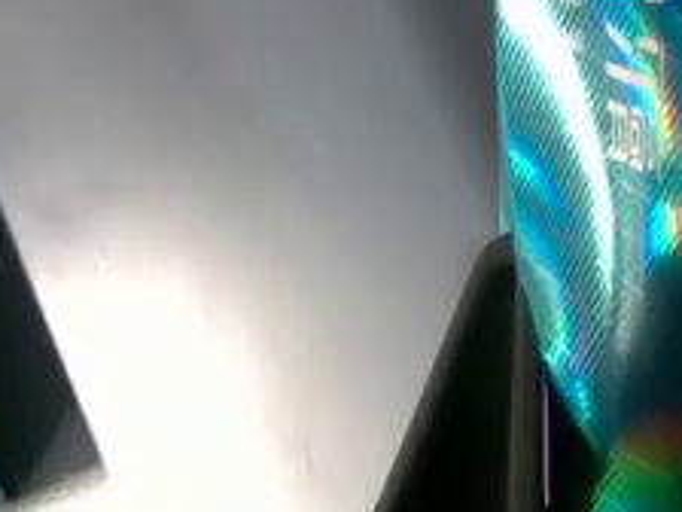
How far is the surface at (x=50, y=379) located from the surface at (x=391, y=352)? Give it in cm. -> ~6.3 cm.
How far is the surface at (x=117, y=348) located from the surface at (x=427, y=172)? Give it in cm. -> ~6.8 cm.
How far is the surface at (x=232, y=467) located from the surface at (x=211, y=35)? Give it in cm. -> ~8.5 cm.
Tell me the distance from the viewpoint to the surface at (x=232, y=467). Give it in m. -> ~0.197 m.
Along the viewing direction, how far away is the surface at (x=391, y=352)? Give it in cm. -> ~19.6 cm.
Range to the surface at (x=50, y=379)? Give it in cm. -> ~20.0 cm.
